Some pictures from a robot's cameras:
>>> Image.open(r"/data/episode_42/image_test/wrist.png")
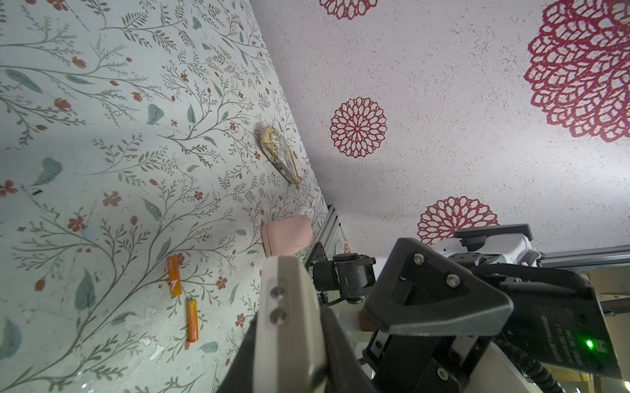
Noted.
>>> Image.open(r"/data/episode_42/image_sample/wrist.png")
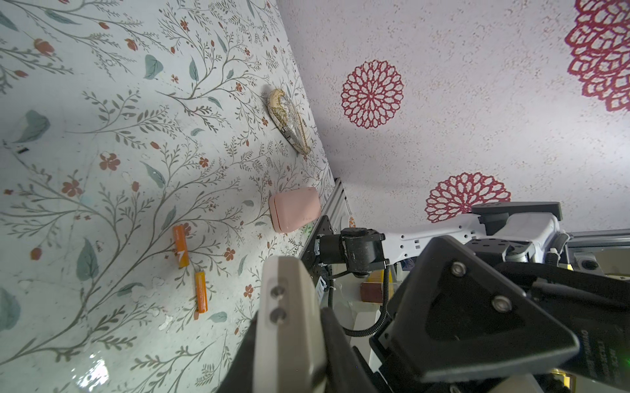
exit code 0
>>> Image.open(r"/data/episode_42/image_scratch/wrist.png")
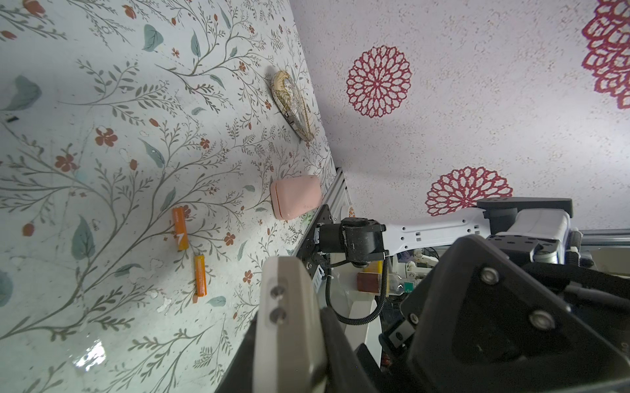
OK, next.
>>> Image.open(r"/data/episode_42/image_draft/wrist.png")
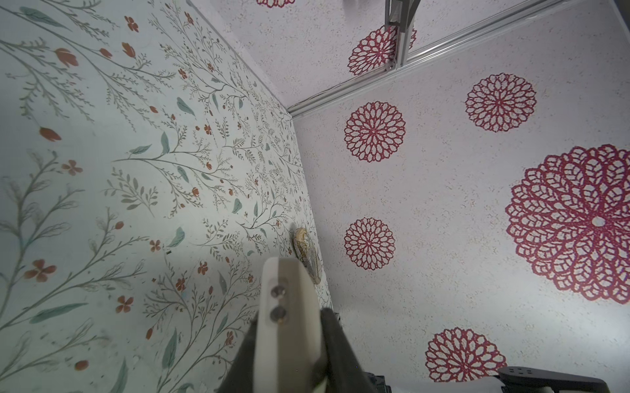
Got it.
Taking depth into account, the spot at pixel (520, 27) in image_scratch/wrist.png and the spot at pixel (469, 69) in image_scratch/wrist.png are 0.097 metres apart.
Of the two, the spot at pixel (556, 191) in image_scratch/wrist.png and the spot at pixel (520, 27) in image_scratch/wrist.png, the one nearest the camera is the spot at pixel (520, 27) in image_scratch/wrist.png.
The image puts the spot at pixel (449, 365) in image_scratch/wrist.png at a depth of 0.076 metres.
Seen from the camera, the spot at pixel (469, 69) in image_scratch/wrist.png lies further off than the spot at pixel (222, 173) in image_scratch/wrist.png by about 0.222 metres.
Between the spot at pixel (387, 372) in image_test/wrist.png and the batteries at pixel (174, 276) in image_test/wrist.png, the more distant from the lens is the batteries at pixel (174, 276) in image_test/wrist.png.
